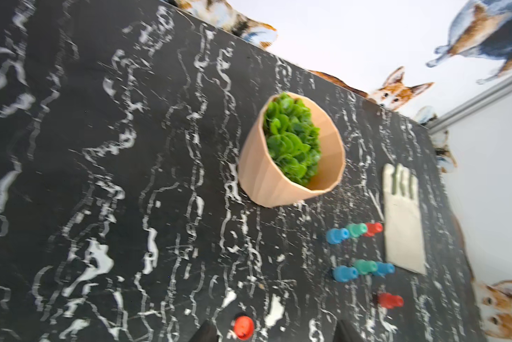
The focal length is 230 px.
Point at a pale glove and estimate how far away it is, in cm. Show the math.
Position in the image: (402, 230)
Endpoints: (397, 167), (406, 269)
Apparent span = √((406 - 397)² + (269 - 167)²) = 102 px
Actual span ≈ 23.3 cm
Depth = focal length × actual span / apparent span = 230 × 23.3 / 102 = 52.5 cm
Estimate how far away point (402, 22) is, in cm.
49.1
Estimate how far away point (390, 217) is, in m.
0.537
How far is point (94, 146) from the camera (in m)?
0.288
